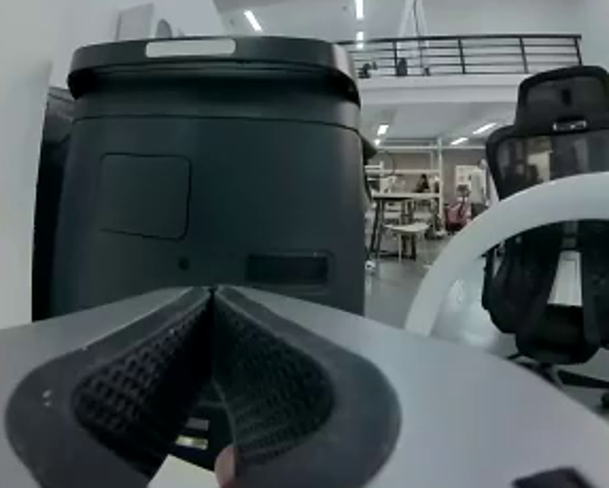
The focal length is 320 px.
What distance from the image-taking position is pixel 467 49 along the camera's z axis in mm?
4810

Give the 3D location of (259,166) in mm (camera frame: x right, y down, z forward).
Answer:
(-61, -109, 451)

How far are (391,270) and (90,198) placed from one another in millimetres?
3826

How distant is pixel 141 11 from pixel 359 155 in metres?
1.850

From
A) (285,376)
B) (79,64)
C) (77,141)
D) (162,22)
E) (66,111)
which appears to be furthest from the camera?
(162,22)

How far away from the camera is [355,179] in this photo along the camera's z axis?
1.673ft

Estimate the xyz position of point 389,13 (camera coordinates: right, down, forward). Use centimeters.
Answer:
(184.4, -406.3, 508.1)

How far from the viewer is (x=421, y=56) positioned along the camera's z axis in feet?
16.736

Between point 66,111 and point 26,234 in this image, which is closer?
point 26,234

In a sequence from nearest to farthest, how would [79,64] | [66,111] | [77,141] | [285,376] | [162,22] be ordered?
[285,376] → [79,64] → [77,141] → [66,111] → [162,22]

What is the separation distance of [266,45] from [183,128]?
0.570 feet

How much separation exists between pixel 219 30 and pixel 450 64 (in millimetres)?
3968

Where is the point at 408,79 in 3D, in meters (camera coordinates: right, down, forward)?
(1.896, -2.627, 5.061)

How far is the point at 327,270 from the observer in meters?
0.496

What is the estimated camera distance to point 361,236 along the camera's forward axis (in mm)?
532

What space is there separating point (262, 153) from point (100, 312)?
1.297 feet

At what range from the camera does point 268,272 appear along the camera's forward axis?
47.5cm

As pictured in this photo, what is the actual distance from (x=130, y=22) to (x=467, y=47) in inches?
214.35

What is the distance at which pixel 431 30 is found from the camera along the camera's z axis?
4.894 m

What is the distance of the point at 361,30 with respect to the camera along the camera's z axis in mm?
5492

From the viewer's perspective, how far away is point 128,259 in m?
0.453

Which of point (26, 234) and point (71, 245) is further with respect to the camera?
point (71, 245)
